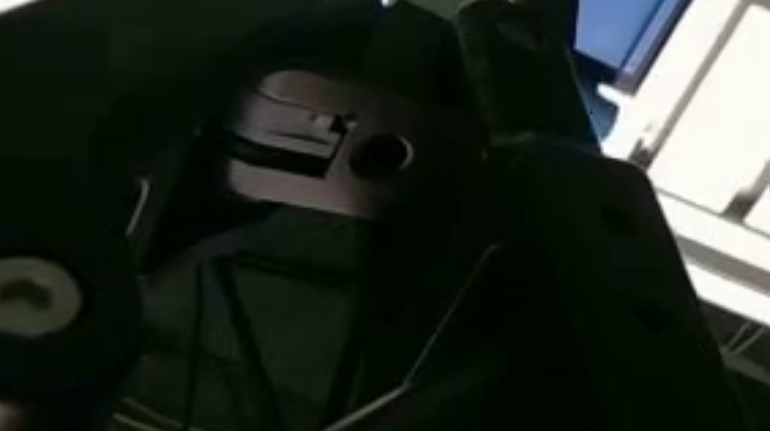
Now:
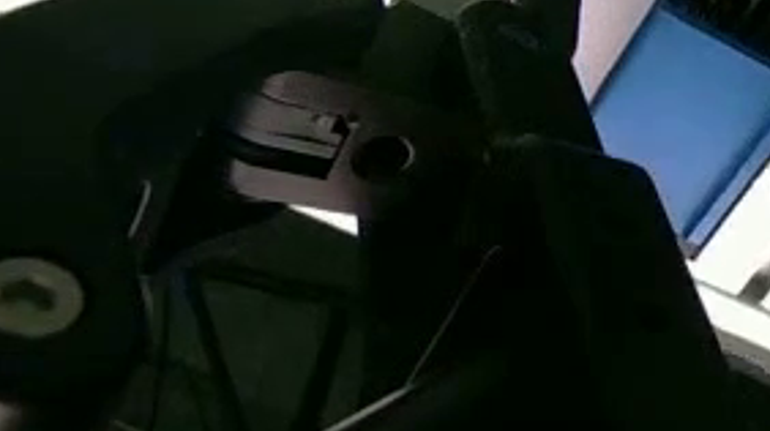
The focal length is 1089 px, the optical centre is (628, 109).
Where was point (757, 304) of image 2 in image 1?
[738, 221]
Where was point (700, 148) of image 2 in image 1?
out of view
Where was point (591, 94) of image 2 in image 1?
out of view
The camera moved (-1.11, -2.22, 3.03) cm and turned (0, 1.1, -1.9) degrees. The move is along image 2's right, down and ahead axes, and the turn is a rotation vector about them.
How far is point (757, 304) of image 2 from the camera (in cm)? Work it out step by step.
In image 1: (738, 221)
Lens distortion: small
Without the rotation = (738, 221) rotated by (0, -1.1, 1.9) degrees = (713, 224)
Parallax in y = 224 - 304 = -80 px
Pixels from centre = 224 - 109 = 115 px
Depth = (focal length × move down - pixels from centre × move ahead) / parallax = (1089 × (-2.22) - 115 × 3.03) / (-80) = (-2417.58 - 348.45) / (-80) = -2766.03 / (-80) = 34.6 cm
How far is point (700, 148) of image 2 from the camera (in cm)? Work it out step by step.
In image 1: out of view, so can't triangulate
Estimated depth ≈ 13.1 cm
